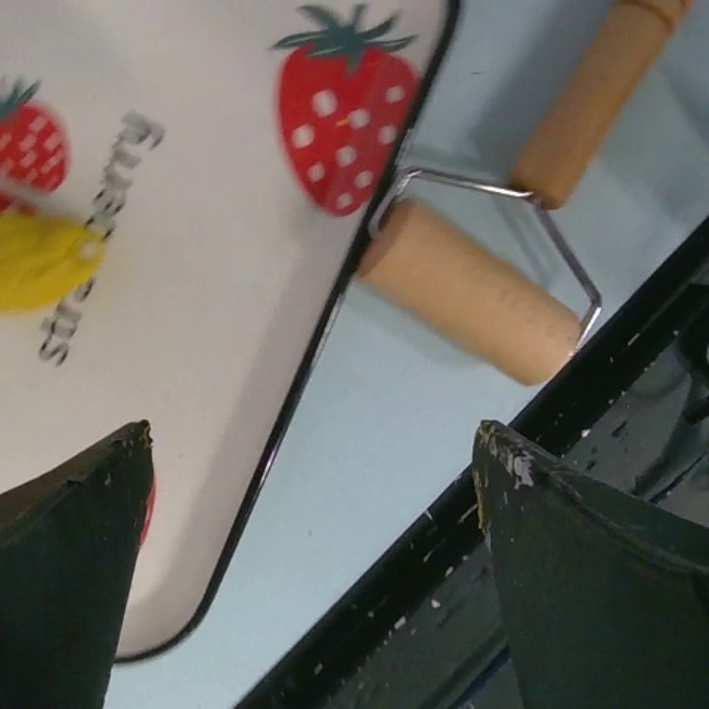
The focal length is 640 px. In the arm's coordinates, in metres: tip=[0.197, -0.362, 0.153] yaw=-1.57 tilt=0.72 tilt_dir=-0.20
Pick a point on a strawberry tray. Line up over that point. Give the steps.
Strawberry tray: pixel (220, 310)
Spot straight below the gripper: (260, 346)
Error right in the picture ≈ -0.017 m
Error up in the picture ≈ 0.016 m
Picture right, in the arm's axes = (cos(yaw), sin(yaw)) = (cos(-1.57), sin(-1.57)) = (0.001, -1.000)
Picture up, in the arm's axes = (-sin(yaw), cos(yaw)) = (1.000, 0.001)
Move = error right × picture right + error up × picture up = -0.017 × (0.001, -1.000) + 0.016 × (1.000, 0.001) = (0.016, 0.017) m
Goal = tip + move = (0.197, -0.362) + (0.016, 0.017) = (0.213, -0.345) m
Distance to move = √(0.016² + 0.017²) = 0.023 m
Lined up already (within 0.02 m)? 0.023 ≥ 0.02, so no
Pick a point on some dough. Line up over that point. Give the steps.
Dough: pixel (27, 262)
Spot straight below the gripper: (260, 346)
Error right in the picture ≈ -0.089 m
Error up in the picture ≈ 0.039 m
Picture right, in the arm's axes = (cos(yaw), sin(yaw)) = (cos(-1.57), sin(-1.57)) = (0.001, -1.000)
Picture up, in the arm's axes = (-sin(yaw), cos(yaw)) = (1.000, 0.001)
Move = error right × picture right + error up × picture up = -0.089 × (0.001, -1.000) + 0.039 × (1.000, 0.001) = (0.039, 0.089) m
Goal = tip + move = (0.197, -0.362) + (0.039, 0.089) = (0.236, -0.273) m
Distance to move = √(0.039² + 0.089²) = 0.097 m
Lined up already (within 0.02 m)? 0.097 ≥ 0.02, so no
